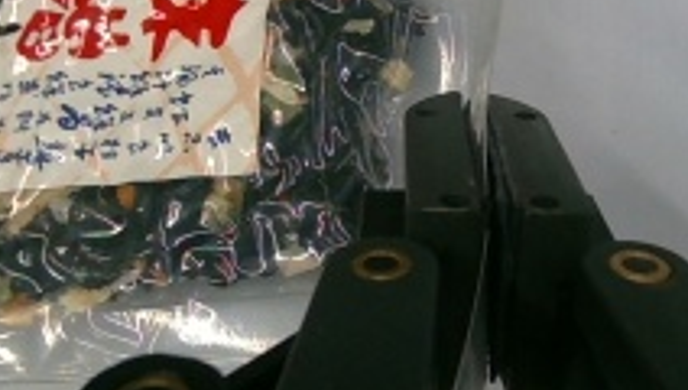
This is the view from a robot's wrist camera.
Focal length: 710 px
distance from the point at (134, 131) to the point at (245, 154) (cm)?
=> about 2.3 centimetres
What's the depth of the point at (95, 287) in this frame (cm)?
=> about 13.1 centimetres
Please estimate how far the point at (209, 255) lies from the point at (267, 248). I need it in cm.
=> about 1.1 centimetres
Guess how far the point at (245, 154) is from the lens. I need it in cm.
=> about 13.0 centimetres
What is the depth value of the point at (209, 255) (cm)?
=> about 12.8 centimetres
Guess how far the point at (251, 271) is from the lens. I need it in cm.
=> about 12.7 centimetres
